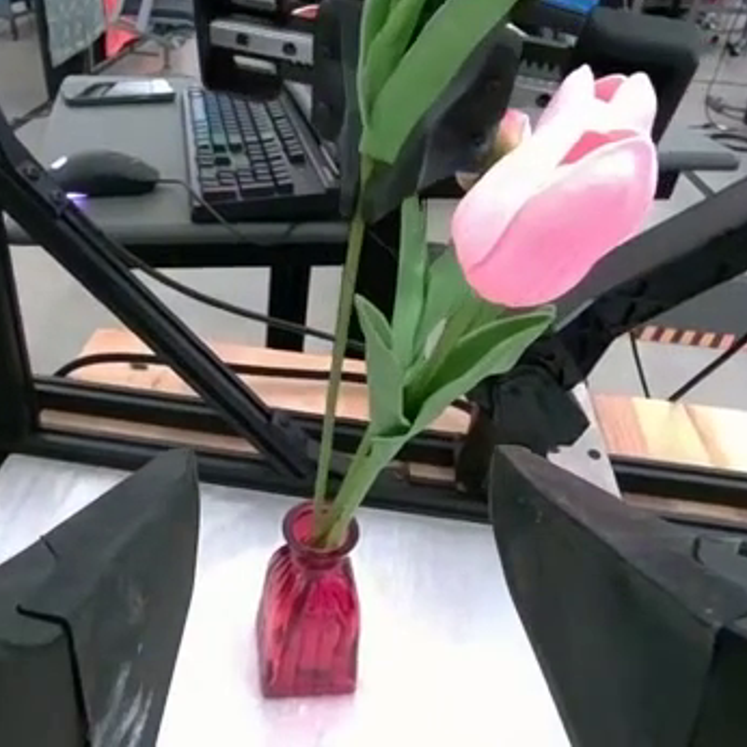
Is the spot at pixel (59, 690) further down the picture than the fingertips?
yes
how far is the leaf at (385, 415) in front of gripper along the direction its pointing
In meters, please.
about 0.120 meters
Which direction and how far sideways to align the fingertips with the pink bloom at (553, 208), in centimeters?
4.8 centimeters right
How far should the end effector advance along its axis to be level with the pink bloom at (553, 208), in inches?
about 2.2 inches
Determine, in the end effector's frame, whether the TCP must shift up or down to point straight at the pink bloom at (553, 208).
up
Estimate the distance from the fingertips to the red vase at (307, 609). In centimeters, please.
about 26.6 centimeters
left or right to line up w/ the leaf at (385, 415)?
right
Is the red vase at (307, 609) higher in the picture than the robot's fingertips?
no
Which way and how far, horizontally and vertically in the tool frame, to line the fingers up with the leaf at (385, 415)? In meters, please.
0.024 meters right; 0.044 meters down
